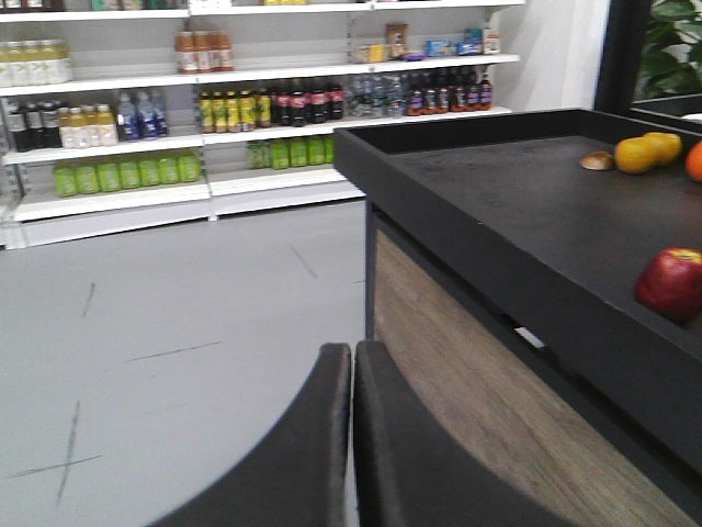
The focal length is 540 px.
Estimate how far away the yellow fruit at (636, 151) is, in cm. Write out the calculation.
Physical span: about 7.6 cm
Edges: (636, 137), (636, 174)
Apparent span = 174 - 137 = 37 px
Distance from the camera = focal length * physical span / apparent span = 540 * 7.6 / 37 = 110.9 cm
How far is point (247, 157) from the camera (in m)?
3.131
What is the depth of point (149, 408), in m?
1.519
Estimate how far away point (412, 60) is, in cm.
299.5
